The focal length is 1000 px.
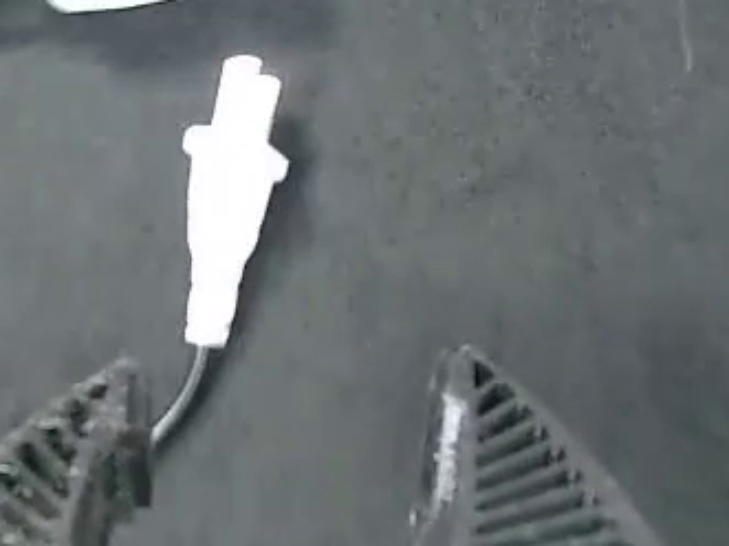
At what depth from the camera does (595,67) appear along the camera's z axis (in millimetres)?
209

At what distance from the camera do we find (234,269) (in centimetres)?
18.7

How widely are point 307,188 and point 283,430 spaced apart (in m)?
0.049

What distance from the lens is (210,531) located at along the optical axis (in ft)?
0.593

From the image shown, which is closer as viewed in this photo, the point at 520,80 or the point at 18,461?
the point at 18,461

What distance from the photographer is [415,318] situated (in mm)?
193

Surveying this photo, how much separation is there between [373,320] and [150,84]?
0.069m

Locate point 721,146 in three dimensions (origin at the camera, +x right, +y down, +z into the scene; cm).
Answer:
(6.8, -2.4, 20.4)

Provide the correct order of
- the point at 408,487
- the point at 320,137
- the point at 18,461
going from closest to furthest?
the point at 18,461 → the point at 408,487 → the point at 320,137

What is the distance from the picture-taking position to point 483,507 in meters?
0.104

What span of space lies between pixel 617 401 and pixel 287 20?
0.332 ft

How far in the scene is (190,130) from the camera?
20.2 cm

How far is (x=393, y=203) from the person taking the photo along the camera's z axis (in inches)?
7.88

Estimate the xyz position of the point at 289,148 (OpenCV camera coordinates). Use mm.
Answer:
(-15, -25, 204)

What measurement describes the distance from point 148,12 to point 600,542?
15.6cm

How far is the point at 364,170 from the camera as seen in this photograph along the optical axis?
0.663 ft

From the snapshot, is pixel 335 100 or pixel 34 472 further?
pixel 335 100

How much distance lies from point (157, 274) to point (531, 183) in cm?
7.6

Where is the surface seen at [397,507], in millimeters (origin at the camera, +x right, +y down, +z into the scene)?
(6, 42, 183)

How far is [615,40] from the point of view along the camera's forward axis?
0.691 ft

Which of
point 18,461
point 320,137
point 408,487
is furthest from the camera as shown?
point 320,137

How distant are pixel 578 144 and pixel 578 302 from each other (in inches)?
1.28

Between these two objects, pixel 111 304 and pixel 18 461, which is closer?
pixel 18 461
